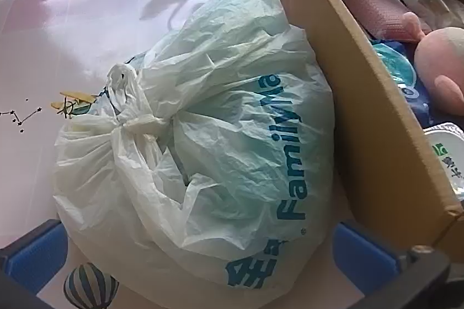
[request] What does the knotted white plastic bag seen at <207, 132> measure across?
[reply] Approximately 22.1 cm.
[request] From where this photo was taken, how far away is the knotted white plastic bag seen at <207, 132>?
[reply] Somewhere near 27.3 cm.
